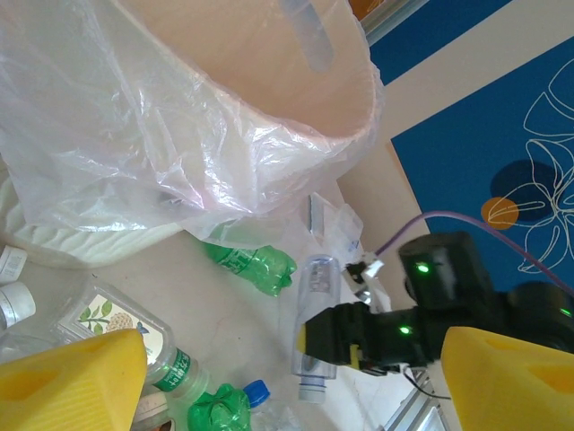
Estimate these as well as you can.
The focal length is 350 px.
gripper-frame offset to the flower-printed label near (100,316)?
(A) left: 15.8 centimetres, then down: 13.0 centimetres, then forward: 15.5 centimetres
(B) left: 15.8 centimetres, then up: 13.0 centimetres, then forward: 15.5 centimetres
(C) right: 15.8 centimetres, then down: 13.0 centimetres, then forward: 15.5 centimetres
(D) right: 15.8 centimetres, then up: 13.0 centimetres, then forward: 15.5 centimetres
(A) left: 15.8 centimetres, then down: 13.0 centimetres, then forward: 15.5 centimetres
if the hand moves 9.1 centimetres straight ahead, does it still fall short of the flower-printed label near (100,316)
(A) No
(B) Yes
(B) Yes
